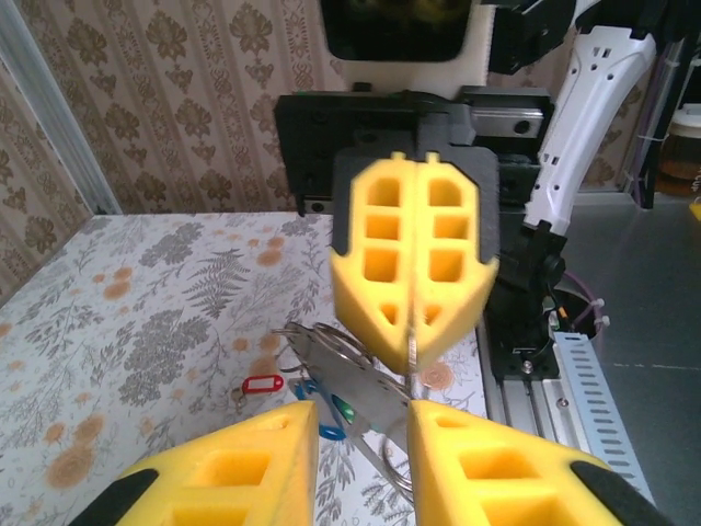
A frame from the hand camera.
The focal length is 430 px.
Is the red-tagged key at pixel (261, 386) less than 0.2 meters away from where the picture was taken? nope
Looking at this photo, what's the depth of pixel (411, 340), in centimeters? Roughly 11.9 centimeters from the viewpoint.
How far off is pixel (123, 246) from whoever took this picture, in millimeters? I'd say 749 millimeters.
